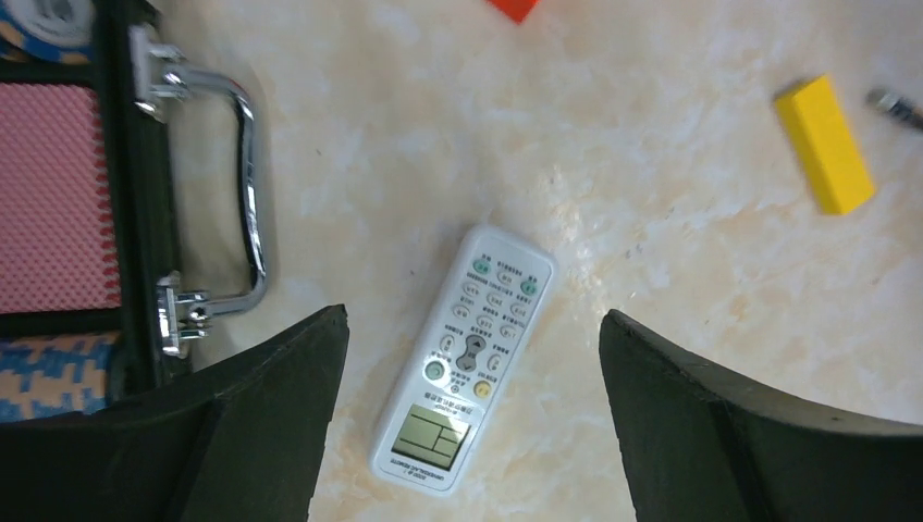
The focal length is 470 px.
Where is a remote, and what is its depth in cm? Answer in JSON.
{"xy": [494, 293], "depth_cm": 22.3}
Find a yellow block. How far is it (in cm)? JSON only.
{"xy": [809, 111], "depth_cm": 25.2}
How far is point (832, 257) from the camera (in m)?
0.279
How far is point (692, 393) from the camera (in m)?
0.085
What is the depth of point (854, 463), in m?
0.049
